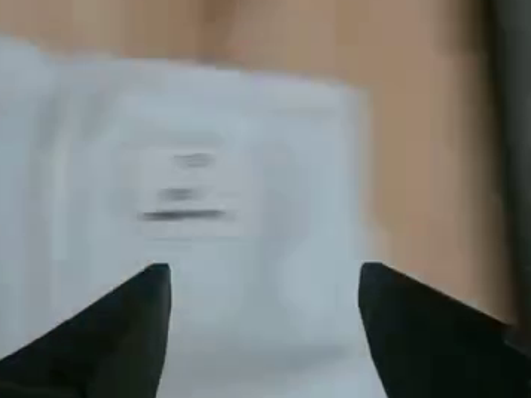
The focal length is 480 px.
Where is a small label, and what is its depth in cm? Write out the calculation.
Position in the image: (194, 201)
Edge pixels: (193, 147), (193, 235)
Apparent size = 235 − 147 = 88 px
Real size ≈ 3.6 cm
Distance = focal length × real size / apparent size = 480 × 3.6 / 88 = 19.6 cm
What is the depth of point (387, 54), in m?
0.26
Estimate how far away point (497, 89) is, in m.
0.29
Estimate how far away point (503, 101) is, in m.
0.29
